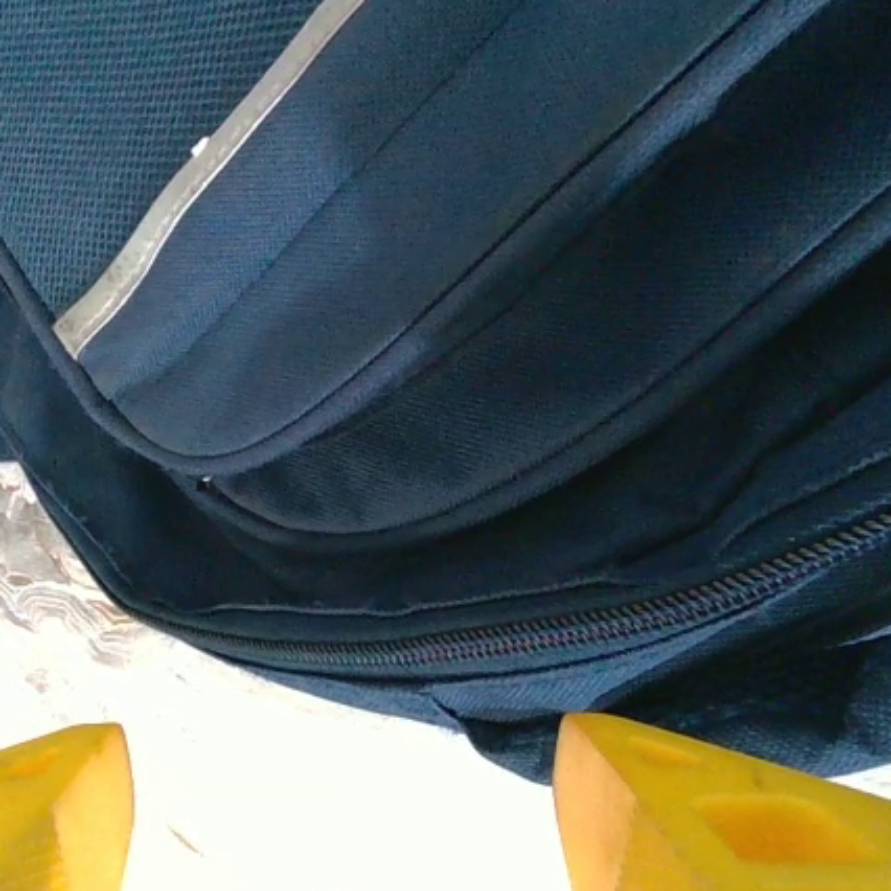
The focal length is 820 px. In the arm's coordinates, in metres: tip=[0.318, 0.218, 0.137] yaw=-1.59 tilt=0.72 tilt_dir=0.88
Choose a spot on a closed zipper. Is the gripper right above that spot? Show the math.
Closed zipper: at (605, 618)
Spot straight below the gripper: (495, 670)
Gap right in the picture ~ 0.018 m
Gap up in the picture ~ 0.009 m
Picture right, in the arm's axes = (cos(yaw), sin(yaw)) = (cos(-1.59), sin(-1.59)) = (-0.019, -1.000)
Picture up, in the arm's axes = (-sin(yaw), cos(yaw)) = (1.000, -0.019)
Move = gap right * picture right + gap up * picture up = 0.018 * (-0.019, -1.000) + 0.009 * (1.000, -0.019) = (0.009, -0.018) m
Target = tip + move = (0.318, 0.218) + (0.009, -0.018) = (0.327, 0.200) m
Length of the move = sqrt(0.009**2 + (-0.018)**2) = 0.02012 m
Lined up (within 0.02 m)? 0.02012 >= 0.02, so no
